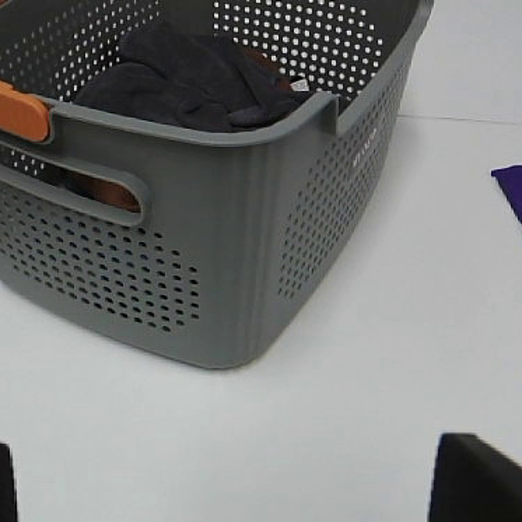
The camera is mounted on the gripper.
Input: Side offset from my fingertips to the basket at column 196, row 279?
Output: 0.010 m to the left.
